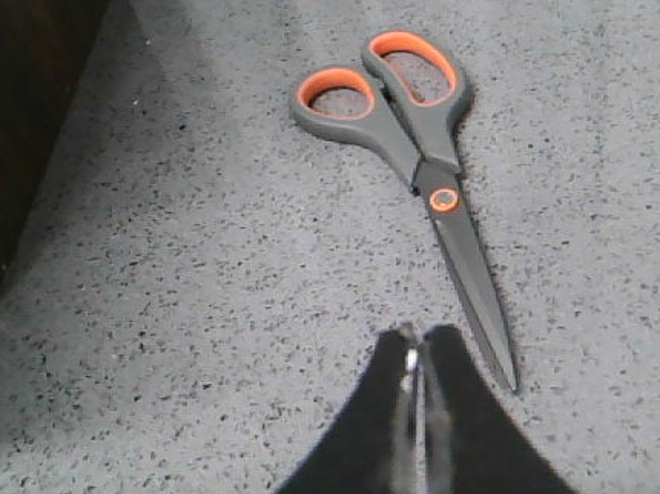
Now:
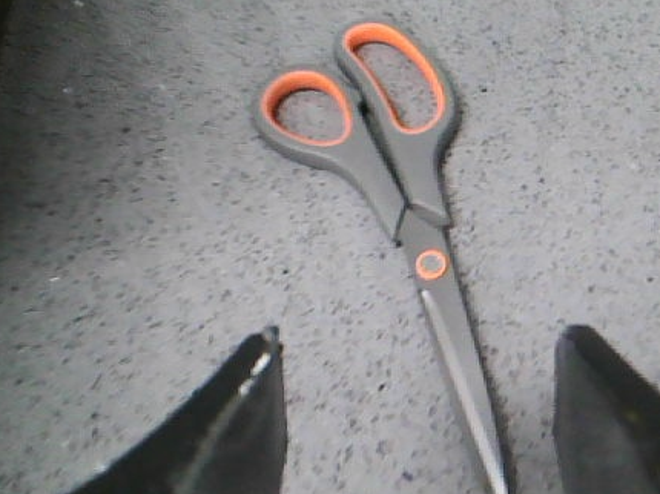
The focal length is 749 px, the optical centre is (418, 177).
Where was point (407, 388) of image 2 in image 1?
[423, 300]
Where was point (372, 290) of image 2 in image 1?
[392, 229]
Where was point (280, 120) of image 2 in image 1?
[313, 107]
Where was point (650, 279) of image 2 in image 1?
[648, 207]
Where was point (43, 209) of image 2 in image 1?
[108, 186]
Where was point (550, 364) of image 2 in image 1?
[555, 275]
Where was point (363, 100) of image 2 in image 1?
[385, 87]
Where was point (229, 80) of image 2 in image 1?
[272, 87]
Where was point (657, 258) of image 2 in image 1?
[655, 190]
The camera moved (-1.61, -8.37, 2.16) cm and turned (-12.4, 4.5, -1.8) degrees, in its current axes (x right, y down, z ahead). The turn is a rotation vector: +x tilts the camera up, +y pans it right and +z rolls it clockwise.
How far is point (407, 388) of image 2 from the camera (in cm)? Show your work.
Same point in image 1: (423, 300)
Lens distortion: small
Corrected for the turn = (423, 300) rotated by (12.4, -4.5, 1.8) degrees = (363, 136)
Parallax in y = 136 - 388 = -252 px
Pixels from centre = 136 - 177 = -41 px
Depth = (focal length · move down - pixels from centre · move ahead) / parallax = (749 · (-8.37) - (-41) · 2.16) / (-252) = (-6269.13 - (-88.56)) / (-252) = -6180.57 / (-252) = 24.5 cm
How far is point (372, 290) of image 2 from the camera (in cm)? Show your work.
Same point in image 1: (392, 229)
Lens distortion: small
Corrected for the turn = (392, 229) rotated by (12.4, -4.5, 1.8) degrees = (333, 64)
Parallax in y = 64 - 290 = -226 px
Pixels from centre = 64 - 177 = -113 px
Depth = (focal length · move down - pixels from centre · move ahead) / parallax = (749 · (-8.37) - (-113) · 2.16) / (-226) = (-6269.13 - (-244.08)) / (-226) = -6025.05 / (-226) = 26.7 cm
